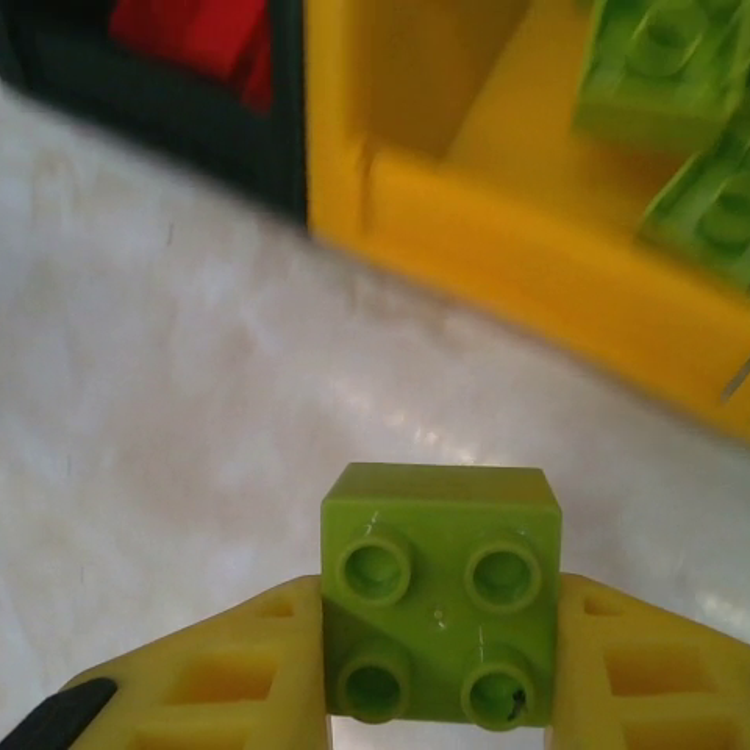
Across, is the lime green lego at pixel (439, 553) bigger than 0.61 inches? Yes or no?

yes

Find the depth of the black container at pixel (53, 53).

6.8 inches

Which is nearer in depth, the orange-yellow container at pixel (439, 102) or the lime green lego at pixel (439, 553)?

the lime green lego

Depth estimate for the lime brick at pixel (664, 69), please.

5.2 inches

